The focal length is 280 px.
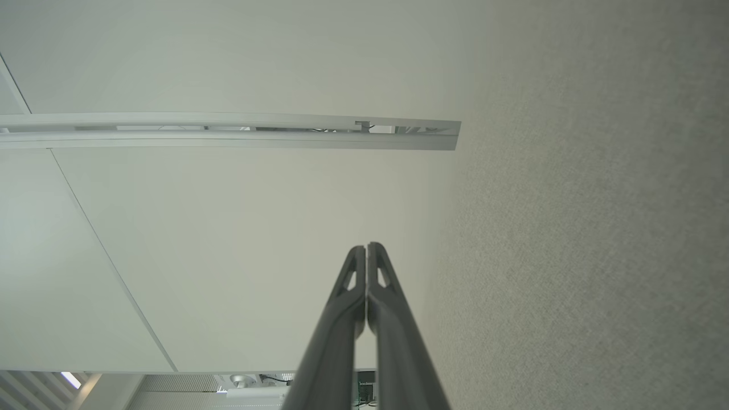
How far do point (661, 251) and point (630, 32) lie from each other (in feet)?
0.372

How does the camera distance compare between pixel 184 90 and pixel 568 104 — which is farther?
pixel 184 90

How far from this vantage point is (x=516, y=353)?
0.751 ft

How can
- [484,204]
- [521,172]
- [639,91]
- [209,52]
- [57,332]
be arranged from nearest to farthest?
[639,91] < [521,172] < [484,204] < [209,52] < [57,332]

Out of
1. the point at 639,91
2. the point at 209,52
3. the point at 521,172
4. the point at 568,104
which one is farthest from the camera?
the point at 209,52

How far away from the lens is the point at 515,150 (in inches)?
9.34

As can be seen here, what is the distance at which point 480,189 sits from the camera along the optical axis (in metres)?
0.301

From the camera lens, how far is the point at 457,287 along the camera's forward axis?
1.186 feet

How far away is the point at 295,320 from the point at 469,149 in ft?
2.822

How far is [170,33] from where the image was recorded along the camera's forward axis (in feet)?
1.797

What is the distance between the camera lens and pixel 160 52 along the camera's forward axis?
0.565 m

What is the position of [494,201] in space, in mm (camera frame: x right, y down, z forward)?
(127, -26, 271)

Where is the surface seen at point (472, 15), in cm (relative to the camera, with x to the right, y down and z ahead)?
(21.3, -42.2, 53.9)

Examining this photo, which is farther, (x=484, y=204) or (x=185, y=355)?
(x=185, y=355)

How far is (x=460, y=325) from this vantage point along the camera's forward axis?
0.350 m

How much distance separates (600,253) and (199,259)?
0.927 m

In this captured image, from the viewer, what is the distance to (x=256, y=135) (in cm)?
67.1

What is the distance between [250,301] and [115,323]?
0.502 meters

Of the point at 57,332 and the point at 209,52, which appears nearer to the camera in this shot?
the point at 209,52

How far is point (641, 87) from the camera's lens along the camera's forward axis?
13.1 cm

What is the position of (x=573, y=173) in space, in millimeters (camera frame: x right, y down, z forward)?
(132, -35, 173)

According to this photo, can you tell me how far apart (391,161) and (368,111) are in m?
0.132

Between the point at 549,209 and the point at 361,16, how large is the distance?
1.806 ft
